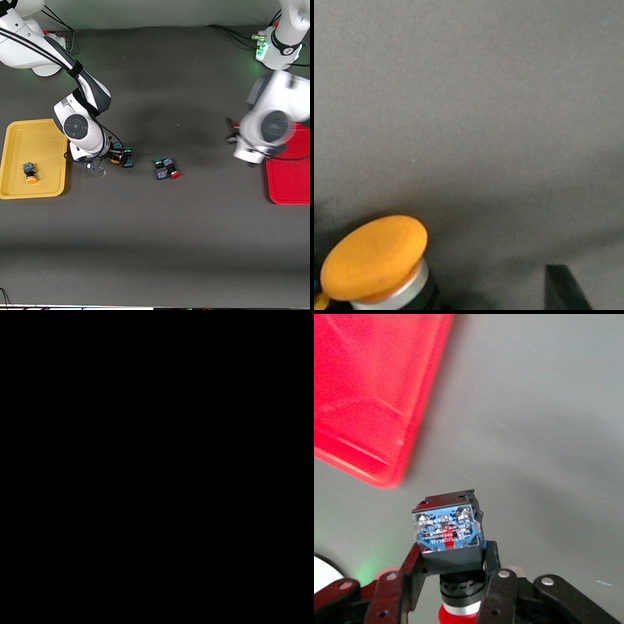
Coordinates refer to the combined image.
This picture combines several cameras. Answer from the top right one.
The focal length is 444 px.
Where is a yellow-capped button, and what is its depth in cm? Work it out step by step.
Position in the image: (374, 259)
Edge pixels: (326, 293), (425, 227)
Size in pixels = √((425 − 326)² + (293 − 227)²) = 119 px
True size ≈ 4.0 cm
Distance = focal length × true size / size in pixels = 444 × 4.0 / 119 = 14.9 cm
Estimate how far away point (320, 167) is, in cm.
16.2
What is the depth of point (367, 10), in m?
0.145
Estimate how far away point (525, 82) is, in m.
0.151
